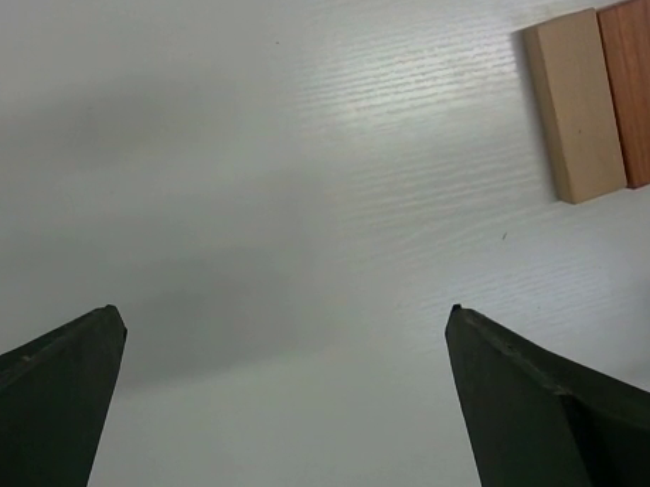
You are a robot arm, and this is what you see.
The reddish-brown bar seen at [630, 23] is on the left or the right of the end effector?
right
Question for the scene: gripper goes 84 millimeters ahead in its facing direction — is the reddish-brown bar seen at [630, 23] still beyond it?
yep
